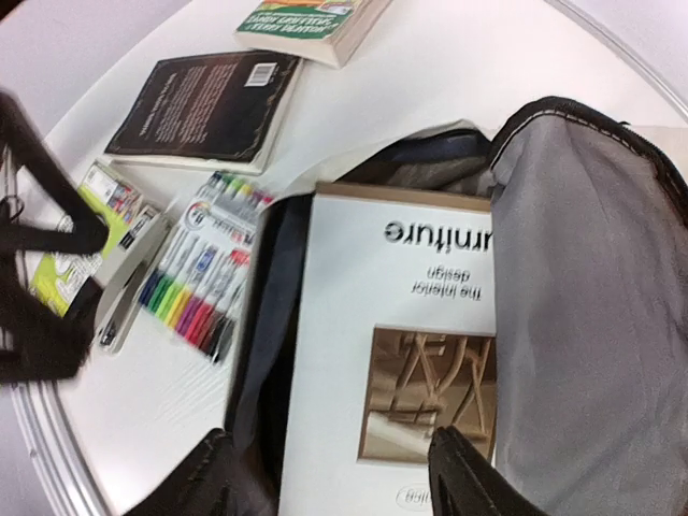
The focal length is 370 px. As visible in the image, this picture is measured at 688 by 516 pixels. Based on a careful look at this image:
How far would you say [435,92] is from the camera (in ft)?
0.97

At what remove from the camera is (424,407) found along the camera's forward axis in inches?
7.19

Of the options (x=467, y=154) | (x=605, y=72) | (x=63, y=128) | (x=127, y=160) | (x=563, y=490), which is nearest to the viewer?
(x=563, y=490)

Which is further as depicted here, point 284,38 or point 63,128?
point 63,128

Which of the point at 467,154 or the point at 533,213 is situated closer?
the point at 533,213

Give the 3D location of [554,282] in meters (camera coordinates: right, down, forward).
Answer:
(0.102, 0.011, 0.153)

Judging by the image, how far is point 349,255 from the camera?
197 mm

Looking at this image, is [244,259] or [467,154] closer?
[467,154]

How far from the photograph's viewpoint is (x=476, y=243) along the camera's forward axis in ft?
0.63

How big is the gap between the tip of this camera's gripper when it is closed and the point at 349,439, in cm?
9.9

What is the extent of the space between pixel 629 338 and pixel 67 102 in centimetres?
71.0

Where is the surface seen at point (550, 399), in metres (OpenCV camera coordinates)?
(0.101, 0.066, 0.146)

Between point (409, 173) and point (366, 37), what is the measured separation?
19.3 centimetres

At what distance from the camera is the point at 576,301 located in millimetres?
149

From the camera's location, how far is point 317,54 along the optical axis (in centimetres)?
31.7

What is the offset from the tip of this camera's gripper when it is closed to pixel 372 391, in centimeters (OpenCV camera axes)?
(1.7, 1.9, 9.2)

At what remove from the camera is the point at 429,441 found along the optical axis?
7.04 inches

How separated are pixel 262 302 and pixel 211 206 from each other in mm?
156

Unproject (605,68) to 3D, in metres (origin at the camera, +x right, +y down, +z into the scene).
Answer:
(0.267, -0.189, 0.265)

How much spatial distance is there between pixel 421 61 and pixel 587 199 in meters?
0.23

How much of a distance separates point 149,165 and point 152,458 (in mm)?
291

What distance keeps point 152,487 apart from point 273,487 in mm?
183

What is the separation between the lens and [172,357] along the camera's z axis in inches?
11.59

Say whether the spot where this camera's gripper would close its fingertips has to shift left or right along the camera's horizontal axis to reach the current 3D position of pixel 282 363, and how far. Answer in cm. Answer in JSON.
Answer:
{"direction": "left", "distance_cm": 3.1}

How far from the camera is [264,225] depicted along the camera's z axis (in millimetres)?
191

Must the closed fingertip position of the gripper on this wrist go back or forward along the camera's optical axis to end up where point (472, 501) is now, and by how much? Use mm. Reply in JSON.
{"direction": "back", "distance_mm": 35}

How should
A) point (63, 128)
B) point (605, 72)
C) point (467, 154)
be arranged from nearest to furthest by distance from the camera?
point (467, 154) < point (605, 72) < point (63, 128)
